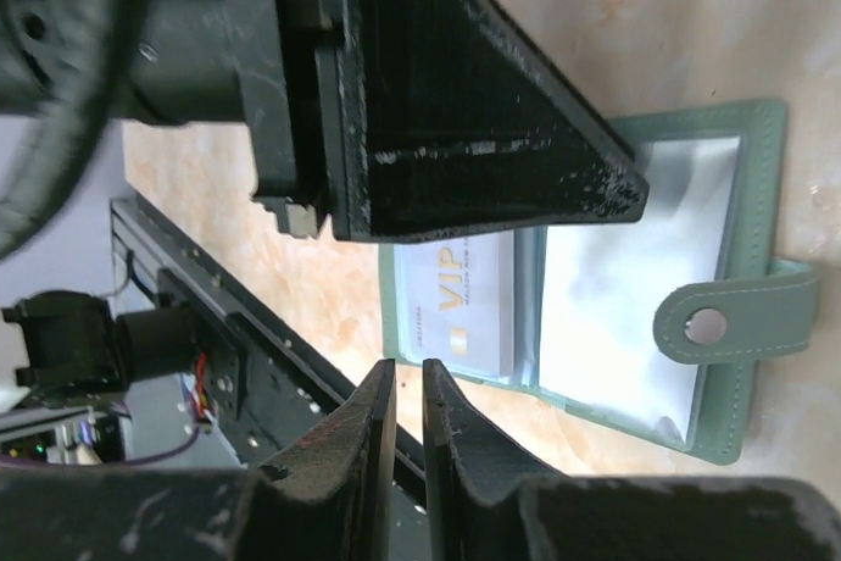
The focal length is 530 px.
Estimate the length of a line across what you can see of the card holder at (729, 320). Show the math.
Actual size ≈ 11.0 cm
Opposite edges: (609, 426), (717, 106)
Apparent size = √((717 − 609)² + (426 − 106)²) = 338 px
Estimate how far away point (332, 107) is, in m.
0.117
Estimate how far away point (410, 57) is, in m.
0.117
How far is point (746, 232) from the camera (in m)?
0.149
